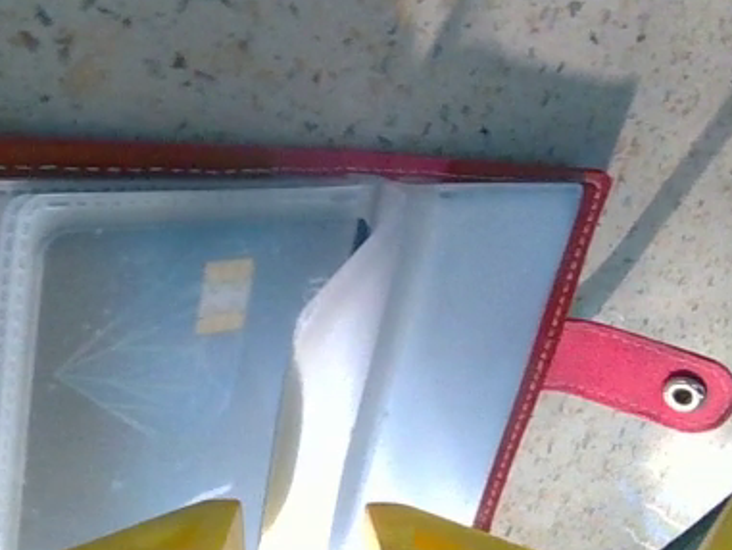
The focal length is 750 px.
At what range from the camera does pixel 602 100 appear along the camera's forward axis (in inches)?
6.95

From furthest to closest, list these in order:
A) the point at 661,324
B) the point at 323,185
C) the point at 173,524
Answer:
the point at 661,324 > the point at 323,185 > the point at 173,524

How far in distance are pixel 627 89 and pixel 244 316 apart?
0.12 m

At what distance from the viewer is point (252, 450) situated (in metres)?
0.12

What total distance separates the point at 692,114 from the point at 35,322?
0.19m

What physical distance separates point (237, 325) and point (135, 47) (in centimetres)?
4.0

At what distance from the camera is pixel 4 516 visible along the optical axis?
90mm

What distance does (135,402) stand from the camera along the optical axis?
3.84 inches

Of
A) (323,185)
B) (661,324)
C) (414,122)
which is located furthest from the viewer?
(661,324)

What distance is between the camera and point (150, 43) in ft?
0.30

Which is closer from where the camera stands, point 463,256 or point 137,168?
point 137,168

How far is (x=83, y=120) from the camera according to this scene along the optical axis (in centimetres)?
8.8

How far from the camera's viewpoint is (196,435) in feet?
0.36

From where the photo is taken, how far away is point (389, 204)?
124mm

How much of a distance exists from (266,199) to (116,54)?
0.089 ft

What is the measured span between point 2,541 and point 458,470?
0.373ft

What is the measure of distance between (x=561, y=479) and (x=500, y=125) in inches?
5.75

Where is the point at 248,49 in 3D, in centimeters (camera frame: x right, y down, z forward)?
(-1.6, -3.1, 10.2)

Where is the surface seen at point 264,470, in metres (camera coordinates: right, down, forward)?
(-0.017, 0.033, 0.125)

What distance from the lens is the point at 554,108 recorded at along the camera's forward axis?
0.535 feet

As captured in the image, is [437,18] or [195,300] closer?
[195,300]

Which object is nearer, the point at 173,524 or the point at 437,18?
the point at 173,524

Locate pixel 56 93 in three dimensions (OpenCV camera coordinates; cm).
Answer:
(-3.6, -2.1, 8.5)
